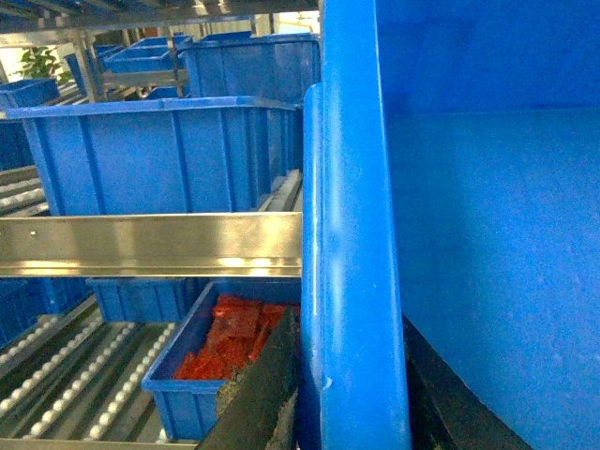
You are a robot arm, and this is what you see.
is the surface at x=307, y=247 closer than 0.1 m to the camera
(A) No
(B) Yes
B
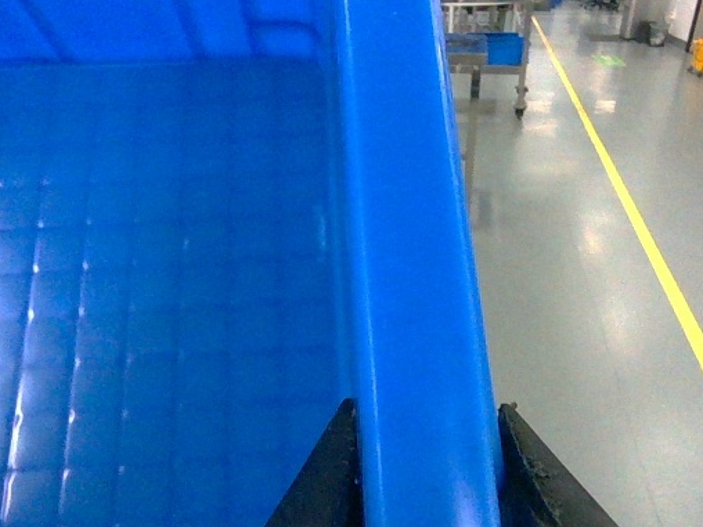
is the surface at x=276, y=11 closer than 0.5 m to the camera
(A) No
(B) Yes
B
